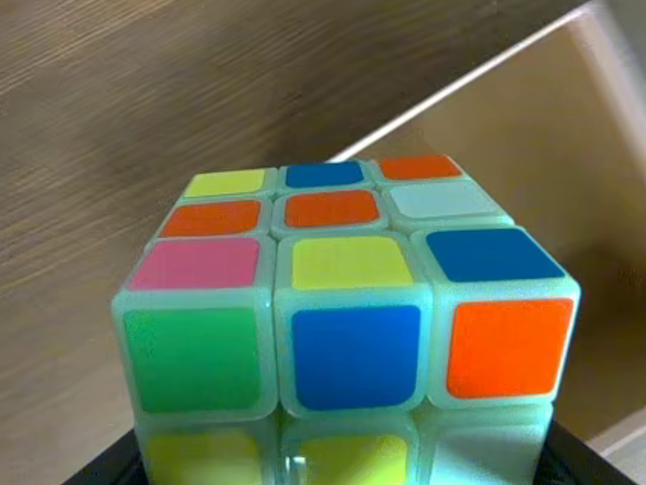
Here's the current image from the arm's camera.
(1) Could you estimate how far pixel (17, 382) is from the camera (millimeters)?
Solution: 326 millimeters from the camera.
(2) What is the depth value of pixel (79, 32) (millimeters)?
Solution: Depth: 295 millimeters.
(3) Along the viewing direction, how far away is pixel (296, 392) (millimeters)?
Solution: Its depth is about 64 millimeters.
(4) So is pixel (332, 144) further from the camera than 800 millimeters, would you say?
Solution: no
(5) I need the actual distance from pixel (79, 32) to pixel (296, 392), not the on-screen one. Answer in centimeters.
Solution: That's roughly 30.3 centimeters.
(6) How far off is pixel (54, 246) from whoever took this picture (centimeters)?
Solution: Pixel (54, 246) sits about 31.3 centimeters away.
